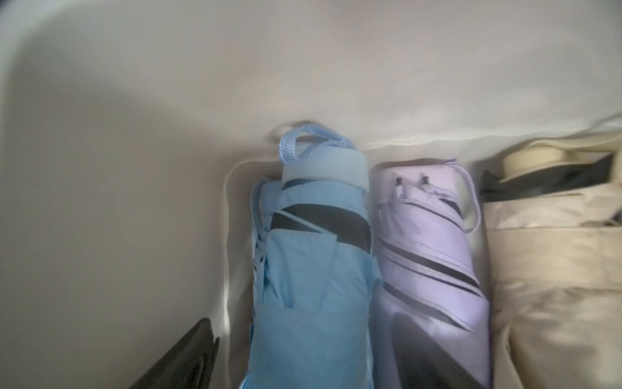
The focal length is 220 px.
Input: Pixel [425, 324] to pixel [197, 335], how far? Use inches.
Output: 5 inches
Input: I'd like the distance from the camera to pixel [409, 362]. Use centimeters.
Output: 8 centimeters
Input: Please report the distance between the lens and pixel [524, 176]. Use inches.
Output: 5 inches
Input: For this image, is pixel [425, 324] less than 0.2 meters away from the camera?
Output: yes
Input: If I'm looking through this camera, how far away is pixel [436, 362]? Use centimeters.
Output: 7 centimeters
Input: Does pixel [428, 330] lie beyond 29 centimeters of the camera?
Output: no
